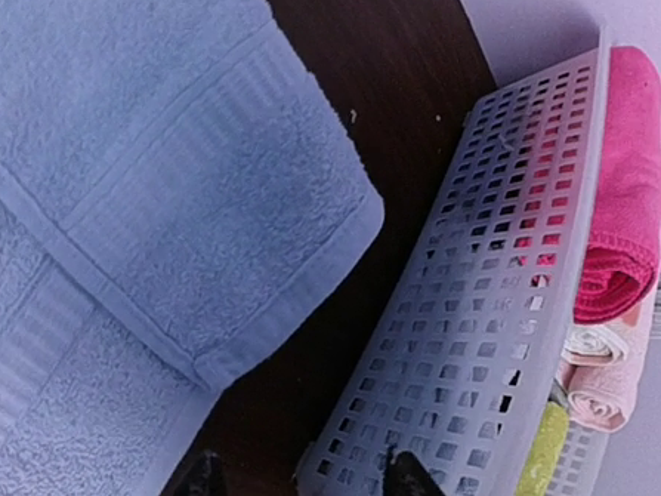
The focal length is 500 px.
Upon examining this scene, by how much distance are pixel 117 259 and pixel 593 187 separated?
18.5 cm

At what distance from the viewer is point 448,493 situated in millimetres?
154

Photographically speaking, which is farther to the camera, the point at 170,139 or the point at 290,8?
the point at 290,8

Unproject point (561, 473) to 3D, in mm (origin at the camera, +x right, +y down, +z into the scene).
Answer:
(179, 175, 334)

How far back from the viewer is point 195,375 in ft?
0.549

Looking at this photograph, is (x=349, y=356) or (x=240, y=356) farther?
(x=349, y=356)

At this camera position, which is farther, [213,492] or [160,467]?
[160,467]

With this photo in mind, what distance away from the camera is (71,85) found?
0.428 ft

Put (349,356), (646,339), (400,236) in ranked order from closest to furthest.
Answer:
1. (349,356)
2. (400,236)
3. (646,339)

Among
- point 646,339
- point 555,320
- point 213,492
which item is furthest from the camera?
point 646,339

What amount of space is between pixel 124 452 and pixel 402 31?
0.247 m

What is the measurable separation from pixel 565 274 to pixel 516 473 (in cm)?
7.5

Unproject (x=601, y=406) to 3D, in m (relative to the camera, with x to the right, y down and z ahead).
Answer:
(0.191, 0.114, 0.309)

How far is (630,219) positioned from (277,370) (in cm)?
16.6

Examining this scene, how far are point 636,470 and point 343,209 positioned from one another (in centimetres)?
42.5

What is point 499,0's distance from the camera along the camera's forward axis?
306 mm

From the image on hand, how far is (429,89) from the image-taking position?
0.939 ft

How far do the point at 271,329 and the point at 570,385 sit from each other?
0.252 meters

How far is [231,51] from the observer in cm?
15.8

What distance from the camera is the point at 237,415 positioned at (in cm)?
19.1

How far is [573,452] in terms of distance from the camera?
1.116 ft

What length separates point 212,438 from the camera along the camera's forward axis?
182 mm

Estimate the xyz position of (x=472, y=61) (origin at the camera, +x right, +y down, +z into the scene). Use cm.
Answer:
(10.4, -13.2, 33.4)
